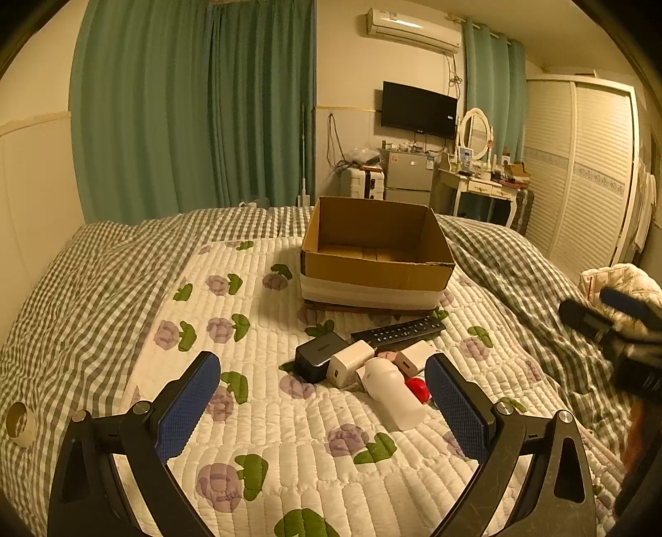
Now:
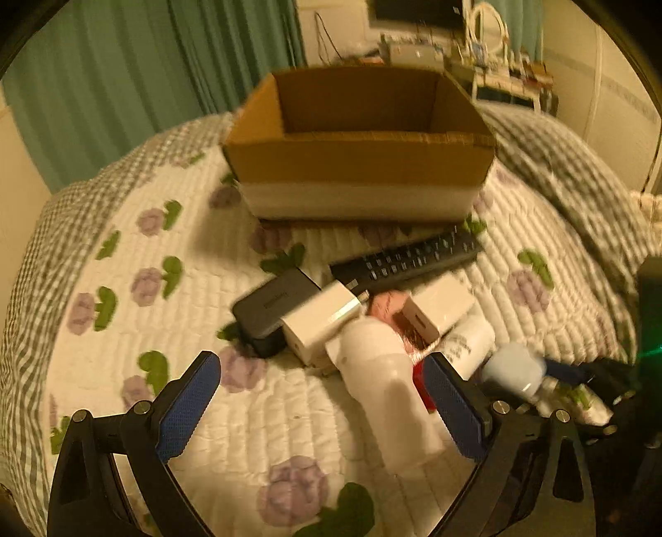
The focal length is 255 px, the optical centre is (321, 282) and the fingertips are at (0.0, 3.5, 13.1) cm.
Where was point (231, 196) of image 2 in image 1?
[281, 282]
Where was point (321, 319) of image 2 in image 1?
[355, 355]
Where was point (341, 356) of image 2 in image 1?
[367, 374]
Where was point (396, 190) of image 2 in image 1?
[395, 292]
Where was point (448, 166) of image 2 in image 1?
[425, 279]
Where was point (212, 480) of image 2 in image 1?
[286, 447]
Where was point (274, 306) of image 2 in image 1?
[324, 350]
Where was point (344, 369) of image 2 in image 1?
[368, 381]
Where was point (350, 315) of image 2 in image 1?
[369, 356]
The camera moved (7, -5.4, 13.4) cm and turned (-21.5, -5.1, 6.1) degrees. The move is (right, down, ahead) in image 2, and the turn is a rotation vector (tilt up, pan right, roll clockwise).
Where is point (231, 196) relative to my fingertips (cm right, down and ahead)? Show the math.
Same point in image 1: (281, 282)
Lens distortion: too large to triangulate
Depth ≈ 29.0 cm
Right of the camera ≈ -11.1 cm
Down from the camera ≈ -10.7 cm
From the fingertips = (right, down, depth) − fingertips = (-11.1, -10.7, 29.0) − (0.0, 3.5, 13.1) = (-11.1, -14.2, 15.9) cm
Between the fingers? no
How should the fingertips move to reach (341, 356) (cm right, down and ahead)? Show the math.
Same point in image 1: (367, 374)
Lens distortion: too large to triangulate
Depth ≈ 15.2 cm
Right of the camera ≈ 1.3 cm
Down from the camera ≈ 4.6 cm
From the fingertips = (right, down, depth) − fingertips = (1.3, 4.6, 15.2) − (0.0, 3.5, 13.1) = (1.3, 1.1, 2.1) cm
Between the fingers? no
